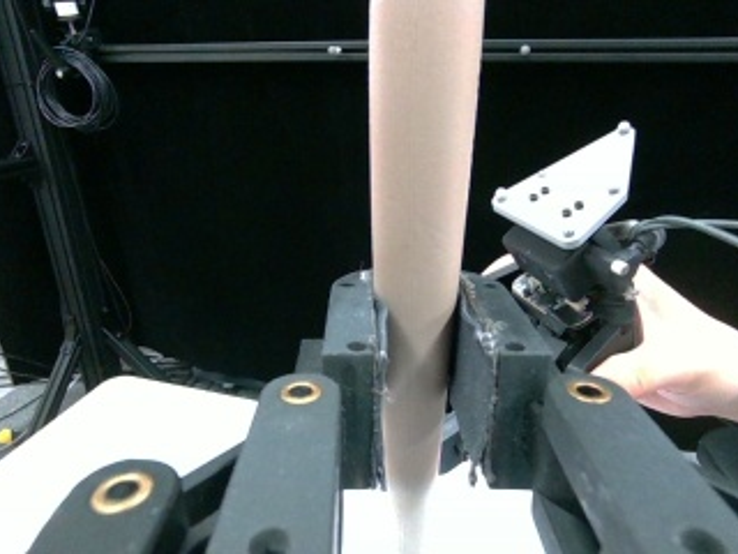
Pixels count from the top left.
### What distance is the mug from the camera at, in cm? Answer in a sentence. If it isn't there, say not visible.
not visible

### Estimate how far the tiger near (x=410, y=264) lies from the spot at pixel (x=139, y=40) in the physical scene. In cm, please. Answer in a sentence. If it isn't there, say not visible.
not visible

